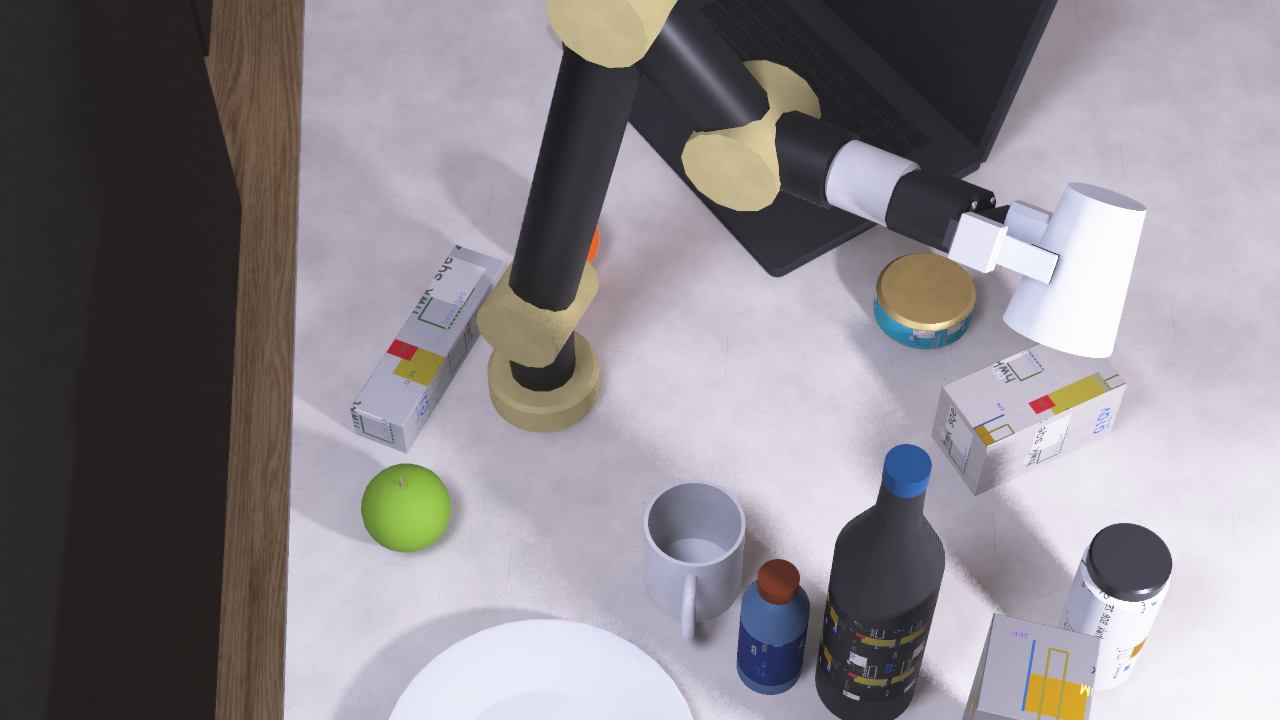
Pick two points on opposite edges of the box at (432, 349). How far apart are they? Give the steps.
Physical size ≈ 5.8 cm
Opposite edges: (401, 330), (460, 366)
Size in pixels = √((460 − 401)² + (366 − 330)²) = 69 px
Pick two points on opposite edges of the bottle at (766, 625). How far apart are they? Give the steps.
Physical size ≈ 4.7 cm
Opposite edges: (740, 623), (806, 630)
Size in pixels = √((806 − 740)² + (630 − 623)²) = 66 px
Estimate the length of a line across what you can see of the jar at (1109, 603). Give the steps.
Physical size ≈ 6.1 cm
Opposite edges: (1071, 587), (1152, 622)
Size in pixels = √((1152 − 1071)² + (622 − 587)²) = 88 px
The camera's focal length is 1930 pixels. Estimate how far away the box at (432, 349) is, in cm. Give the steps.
Depth = focal length × physical size ÷ size in pixels = 1930 × 5.8 ÷ 69 = 162.2 cm
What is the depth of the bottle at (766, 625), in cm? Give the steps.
Depth = focal length × physical size ÷ size in pixels = 1930 × 4.7 ÷ 66 = 137.4 cm
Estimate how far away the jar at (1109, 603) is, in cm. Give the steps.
Depth = focal length × physical size ÷ size in pixels = 1930 × 6.1 ÷ 88 = 133.8 cm
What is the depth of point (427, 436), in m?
1.60
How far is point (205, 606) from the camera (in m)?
2.31
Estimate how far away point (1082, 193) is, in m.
1.19
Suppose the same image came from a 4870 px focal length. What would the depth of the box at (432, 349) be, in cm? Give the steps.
Depth = focal length × physical size ÷ size in pixels = 4870 × 5.8 ÷ 69 = 409.4 cm
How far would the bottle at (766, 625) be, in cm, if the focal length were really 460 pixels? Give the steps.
Depth = focal length × physical size ÷ size in pixels = 460 × 4.7 ÷ 66 = 32.8 cm
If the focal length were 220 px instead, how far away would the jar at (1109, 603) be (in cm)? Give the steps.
Depth = focal length × physical size ÷ size in pixels = 220 × 6.1 ÷ 88 = 15.2 cm
